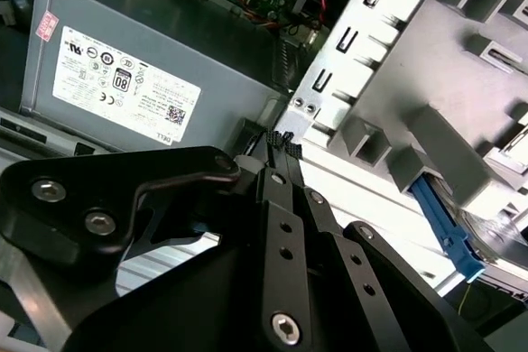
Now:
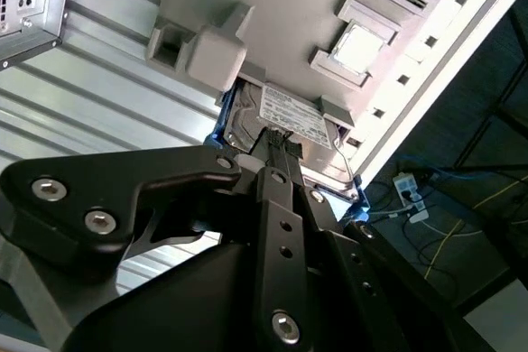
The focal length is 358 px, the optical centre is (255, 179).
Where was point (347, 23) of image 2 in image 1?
[524, 126]
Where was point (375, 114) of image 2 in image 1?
[518, 191]
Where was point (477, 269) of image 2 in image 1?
hidden
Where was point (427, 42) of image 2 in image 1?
out of view
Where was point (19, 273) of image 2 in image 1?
on the gripper
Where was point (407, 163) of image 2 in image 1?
hidden
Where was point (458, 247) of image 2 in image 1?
hidden
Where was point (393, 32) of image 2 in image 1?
out of view
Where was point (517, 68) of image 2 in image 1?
out of view
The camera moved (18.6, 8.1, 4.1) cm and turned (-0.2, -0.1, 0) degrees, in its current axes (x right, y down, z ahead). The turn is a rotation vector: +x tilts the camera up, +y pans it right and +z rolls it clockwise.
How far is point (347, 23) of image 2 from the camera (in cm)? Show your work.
Match in image 1: (524, 126)
Lens distortion: small
Without the rotation = (524, 126) rotated by (0.2, 0.1, 0) degrees = (525, 125)
Disparity in x = 525 - 347 = 178 px
Pixels from centre = 525 - 255 = 270 px
Depth = (focal length × move right - pixels from centre × move ahead) / disparity = (358 × 18.6 - 270 × 4.1) / 178 = (6658.8 - 1107) / 178 = 5551.8 / 178 = 31.2 cm
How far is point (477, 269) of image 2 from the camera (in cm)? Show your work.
Match in image 1: hidden, so can't triangulate
Depth ≈ 156.2 cm
